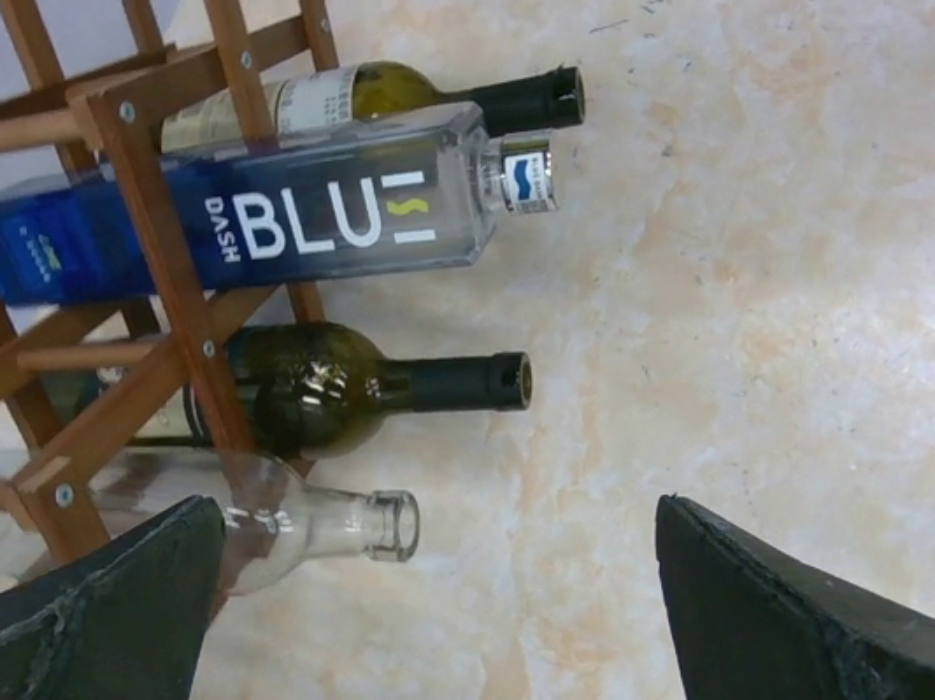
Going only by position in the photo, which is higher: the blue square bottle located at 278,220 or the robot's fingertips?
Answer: the blue square bottle located at 278,220
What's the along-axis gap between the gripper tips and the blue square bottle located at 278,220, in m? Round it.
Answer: roughly 0.21 metres
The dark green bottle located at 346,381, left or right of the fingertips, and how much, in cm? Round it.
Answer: left 5 centimetres
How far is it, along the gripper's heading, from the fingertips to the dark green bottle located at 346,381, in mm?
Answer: roughly 185 millimetres
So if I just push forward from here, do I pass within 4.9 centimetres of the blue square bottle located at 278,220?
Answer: nope
